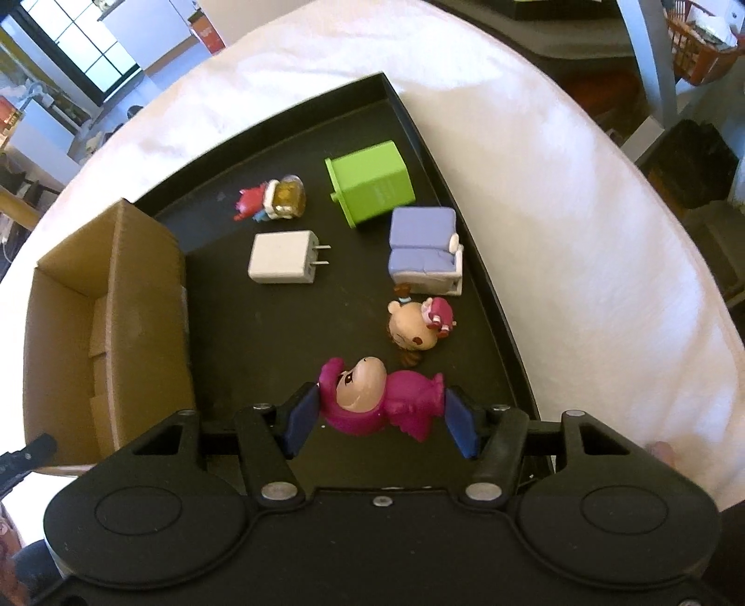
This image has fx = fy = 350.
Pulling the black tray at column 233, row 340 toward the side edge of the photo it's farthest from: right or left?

Right.

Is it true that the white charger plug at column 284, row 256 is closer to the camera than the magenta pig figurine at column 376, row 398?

No.

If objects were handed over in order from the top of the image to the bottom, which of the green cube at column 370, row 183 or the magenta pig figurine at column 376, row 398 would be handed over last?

The magenta pig figurine.

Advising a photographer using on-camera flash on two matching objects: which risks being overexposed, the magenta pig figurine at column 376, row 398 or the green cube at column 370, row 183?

The magenta pig figurine.

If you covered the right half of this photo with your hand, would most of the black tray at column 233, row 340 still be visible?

Yes.

